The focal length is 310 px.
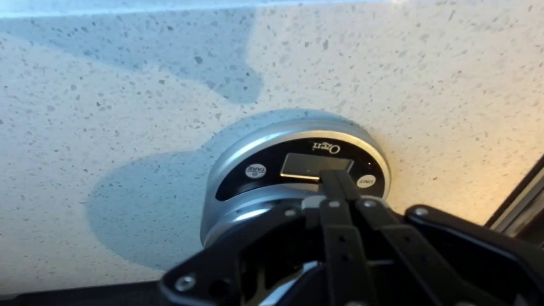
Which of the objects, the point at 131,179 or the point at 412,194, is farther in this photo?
the point at 412,194

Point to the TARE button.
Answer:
(255,170)

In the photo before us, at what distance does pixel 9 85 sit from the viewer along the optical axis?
0.602 ft

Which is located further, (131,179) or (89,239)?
(89,239)

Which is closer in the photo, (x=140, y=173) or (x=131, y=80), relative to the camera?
(x=131, y=80)

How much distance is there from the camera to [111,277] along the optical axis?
0.361 metres

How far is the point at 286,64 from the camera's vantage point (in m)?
0.193

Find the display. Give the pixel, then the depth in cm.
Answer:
[312,165], 23.0 cm

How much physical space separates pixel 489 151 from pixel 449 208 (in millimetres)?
86

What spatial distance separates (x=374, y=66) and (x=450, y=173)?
15.2 centimetres

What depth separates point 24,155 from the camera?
0.221m

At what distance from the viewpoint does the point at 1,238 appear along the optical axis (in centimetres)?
28.6

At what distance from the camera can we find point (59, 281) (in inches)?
13.94

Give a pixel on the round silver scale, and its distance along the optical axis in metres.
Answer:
[306,127], 0.212 metres

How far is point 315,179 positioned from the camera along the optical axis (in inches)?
9.47

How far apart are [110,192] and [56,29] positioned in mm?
136

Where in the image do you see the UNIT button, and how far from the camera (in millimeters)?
(366, 181), 249 millimeters

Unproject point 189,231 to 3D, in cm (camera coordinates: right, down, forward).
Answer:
(-8.4, 7.8, 31.1)

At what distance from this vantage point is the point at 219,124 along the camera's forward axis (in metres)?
0.220

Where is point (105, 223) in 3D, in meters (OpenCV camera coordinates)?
(-0.154, 0.063, 0.286)

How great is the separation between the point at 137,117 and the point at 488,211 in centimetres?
36.8
